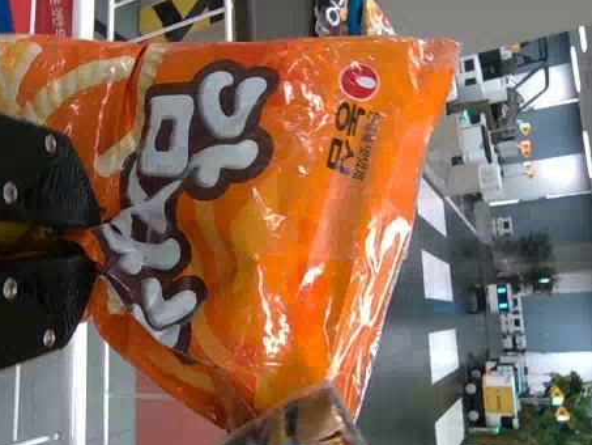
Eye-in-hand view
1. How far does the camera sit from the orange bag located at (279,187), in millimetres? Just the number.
148
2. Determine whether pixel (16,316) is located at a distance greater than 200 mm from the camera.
No
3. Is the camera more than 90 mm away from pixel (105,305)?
Yes
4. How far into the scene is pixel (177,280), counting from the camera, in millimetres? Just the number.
151
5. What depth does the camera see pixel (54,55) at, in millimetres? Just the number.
161
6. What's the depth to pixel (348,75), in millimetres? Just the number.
157
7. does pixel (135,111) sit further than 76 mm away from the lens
Yes
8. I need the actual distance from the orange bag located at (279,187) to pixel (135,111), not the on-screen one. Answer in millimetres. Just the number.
53
